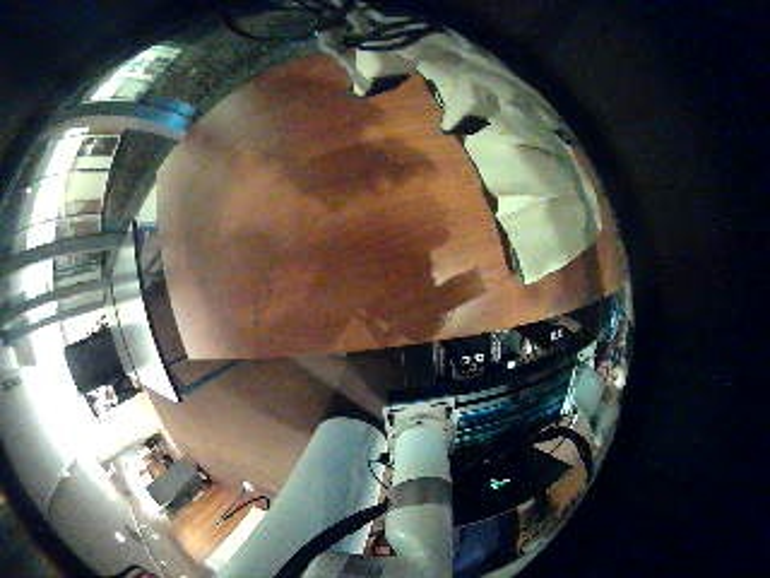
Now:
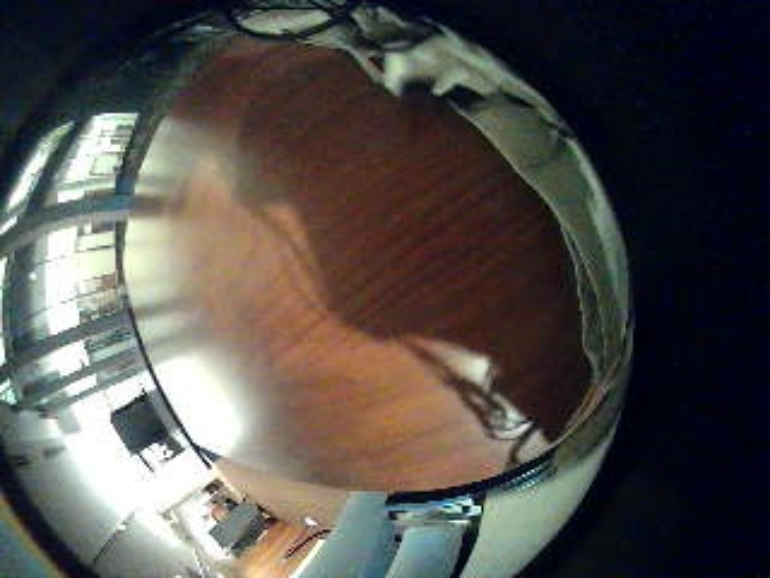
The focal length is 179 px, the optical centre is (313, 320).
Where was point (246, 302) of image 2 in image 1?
[376, 211]
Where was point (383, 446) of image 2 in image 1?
[428, 296]
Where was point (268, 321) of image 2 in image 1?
[388, 222]
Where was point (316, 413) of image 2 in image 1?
[398, 274]
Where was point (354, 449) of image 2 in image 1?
[412, 299]
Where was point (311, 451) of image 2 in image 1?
[380, 307]
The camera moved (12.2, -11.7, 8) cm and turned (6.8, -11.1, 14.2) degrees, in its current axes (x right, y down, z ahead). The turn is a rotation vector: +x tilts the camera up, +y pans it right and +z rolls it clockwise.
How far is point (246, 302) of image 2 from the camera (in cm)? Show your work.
Same point in image 1: (376, 211)
Lens distortion: too large to triangulate
Estimated depth ≈ 10.8 cm
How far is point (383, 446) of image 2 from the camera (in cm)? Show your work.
Same point in image 1: (428, 296)
Lens distortion: too large to triangulate
Estimated depth ≈ 8.5 cm
